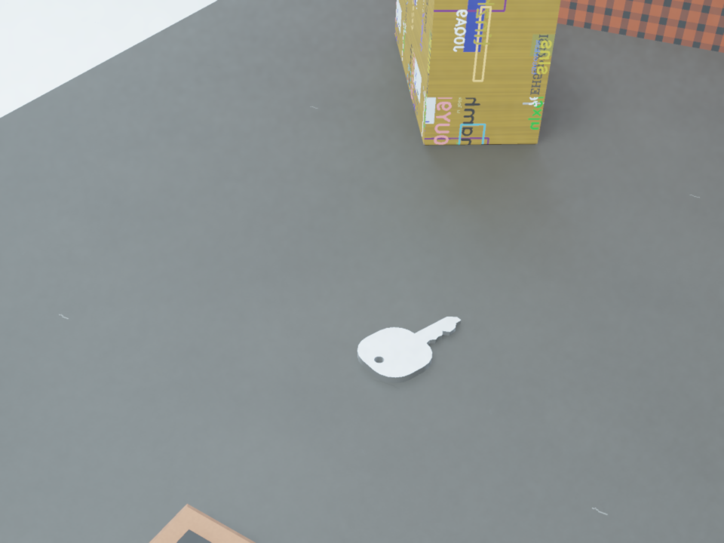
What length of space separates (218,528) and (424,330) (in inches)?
4.97

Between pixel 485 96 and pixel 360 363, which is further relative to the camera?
pixel 485 96

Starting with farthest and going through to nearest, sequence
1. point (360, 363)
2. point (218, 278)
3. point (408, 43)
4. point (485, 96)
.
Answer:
1. point (408, 43)
2. point (485, 96)
3. point (218, 278)
4. point (360, 363)

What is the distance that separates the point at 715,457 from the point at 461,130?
0.236 metres

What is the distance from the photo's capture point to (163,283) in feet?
1.224

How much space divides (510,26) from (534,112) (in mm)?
53

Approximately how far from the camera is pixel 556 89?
54.5cm

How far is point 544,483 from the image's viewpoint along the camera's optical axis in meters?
0.289

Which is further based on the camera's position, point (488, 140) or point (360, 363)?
point (488, 140)

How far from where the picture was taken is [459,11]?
1.428ft

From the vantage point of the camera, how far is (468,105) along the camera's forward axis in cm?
46.7

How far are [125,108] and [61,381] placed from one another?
23.3 centimetres

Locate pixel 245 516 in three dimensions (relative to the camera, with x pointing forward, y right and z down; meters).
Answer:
(0.275, -0.037, 0.079)

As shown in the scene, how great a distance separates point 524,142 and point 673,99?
0.400ft

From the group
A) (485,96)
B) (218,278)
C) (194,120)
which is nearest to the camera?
(218,278)

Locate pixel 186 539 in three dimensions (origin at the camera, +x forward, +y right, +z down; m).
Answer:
(0.248, -0.051, 0.077)

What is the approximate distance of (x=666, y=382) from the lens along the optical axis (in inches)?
13.00

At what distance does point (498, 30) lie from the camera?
17.43 inches

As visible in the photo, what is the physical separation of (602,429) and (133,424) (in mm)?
169

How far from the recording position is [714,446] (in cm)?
30.5

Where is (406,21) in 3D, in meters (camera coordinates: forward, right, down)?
(0.547, 0.028, -0.159)

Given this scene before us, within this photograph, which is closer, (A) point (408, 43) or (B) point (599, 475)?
(B) point (599, 475)

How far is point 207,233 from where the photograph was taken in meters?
0.405
